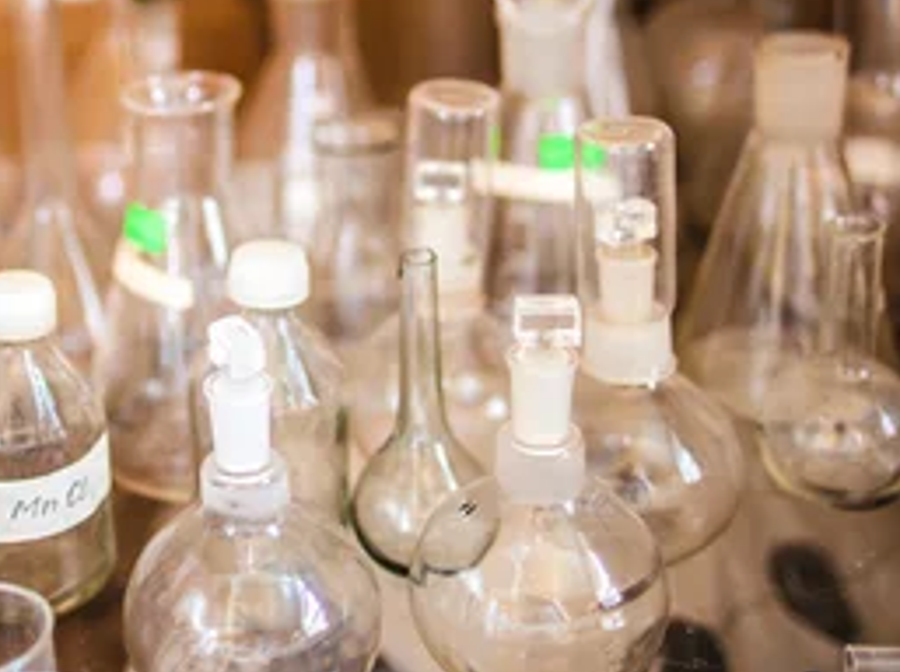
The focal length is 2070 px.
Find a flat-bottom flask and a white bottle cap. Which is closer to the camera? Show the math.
Flat-bottom flask: pixel (845, 390), depth: about 67.2 cm
White bottle cap: pixel (239, 397), depth: about 54.1 cm
Comparison: 54.1 < 67.2
Closer to the camera: white bottle cap
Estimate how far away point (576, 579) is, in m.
0.57
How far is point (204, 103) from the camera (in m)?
0.69
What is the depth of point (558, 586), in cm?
57.6
